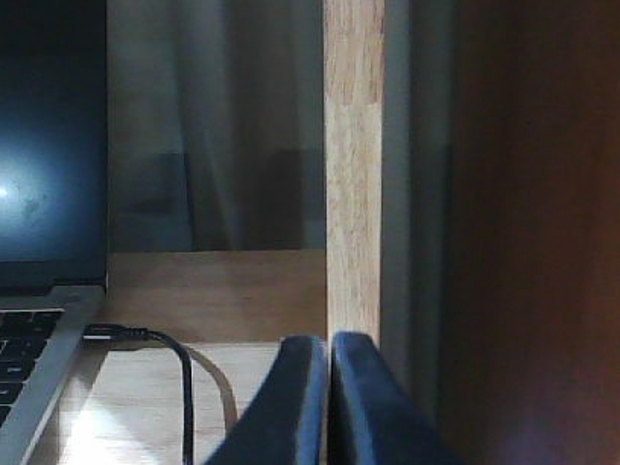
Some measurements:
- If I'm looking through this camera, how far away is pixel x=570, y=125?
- Approximately 45.4 centimeters
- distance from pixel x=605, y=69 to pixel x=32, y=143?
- Approximately 36.1 centimeters
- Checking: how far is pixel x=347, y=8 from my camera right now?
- Approximately 20.5 centimeters
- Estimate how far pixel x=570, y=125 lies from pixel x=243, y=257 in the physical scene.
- Approximately 25.1 centimeters
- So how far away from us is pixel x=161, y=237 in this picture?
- Approximately 63.6 centimeters
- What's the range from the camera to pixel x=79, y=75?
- Approximately 51.0 centimeters
